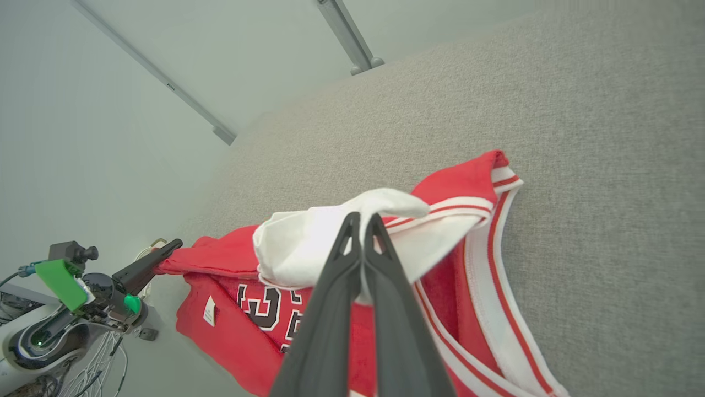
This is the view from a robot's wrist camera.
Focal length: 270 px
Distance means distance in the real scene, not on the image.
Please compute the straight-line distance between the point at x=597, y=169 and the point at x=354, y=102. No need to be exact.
28 cm
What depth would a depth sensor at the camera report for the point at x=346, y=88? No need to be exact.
42 cm
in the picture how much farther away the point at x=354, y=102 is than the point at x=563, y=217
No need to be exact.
22 cm
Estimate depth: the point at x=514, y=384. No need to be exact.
13 cm
